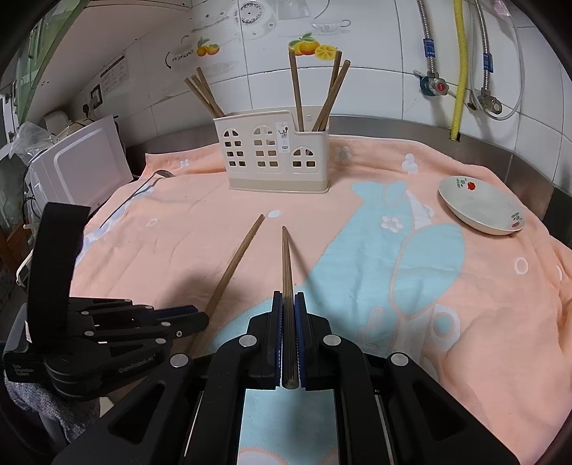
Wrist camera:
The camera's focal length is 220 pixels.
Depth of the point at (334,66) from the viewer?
The point at (334,66) sits about 0.199 m away.
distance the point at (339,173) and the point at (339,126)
Somewhere around 0.100 m.
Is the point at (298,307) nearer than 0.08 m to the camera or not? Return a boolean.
False
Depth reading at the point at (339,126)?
0.394 m.
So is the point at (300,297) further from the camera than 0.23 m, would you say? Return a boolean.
False
